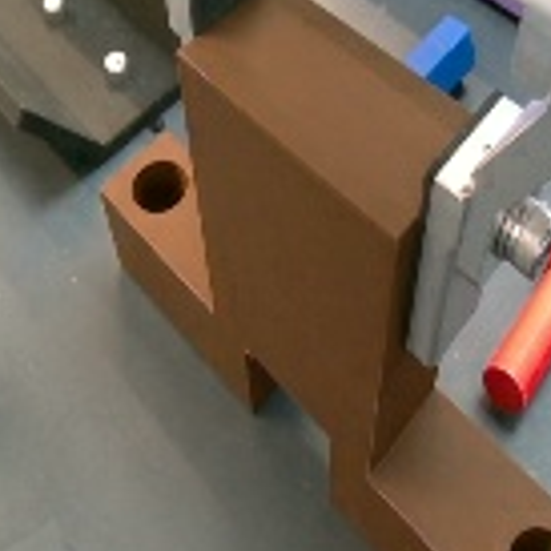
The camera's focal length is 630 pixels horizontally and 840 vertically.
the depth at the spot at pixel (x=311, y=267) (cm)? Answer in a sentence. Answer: The estimated depth of the spot at pixel (x=311, y=267) from the camera is 13.3 centimetres.
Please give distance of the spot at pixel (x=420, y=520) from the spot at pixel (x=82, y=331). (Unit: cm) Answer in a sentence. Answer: The estimated distance from the spot at pixel (x=82, y=331) to the spot at pixel (x=420, y=520) is 13.3 centimetres.
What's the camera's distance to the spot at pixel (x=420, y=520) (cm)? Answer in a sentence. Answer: In this image, the depth of the spot at pixel (x=420, y=520) is roughly 15.5 centimetres.
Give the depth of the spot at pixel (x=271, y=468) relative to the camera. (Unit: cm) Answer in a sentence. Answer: Along the camera's viewing axis, the spot at pixel (x=271, y=468) is 19.8 centimetres out.
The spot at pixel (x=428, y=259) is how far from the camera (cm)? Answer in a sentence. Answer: Measured from the camera, the spot at pixel (x=428, y=259) is 11.6 centimetres away.
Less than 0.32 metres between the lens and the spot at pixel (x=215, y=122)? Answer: yes
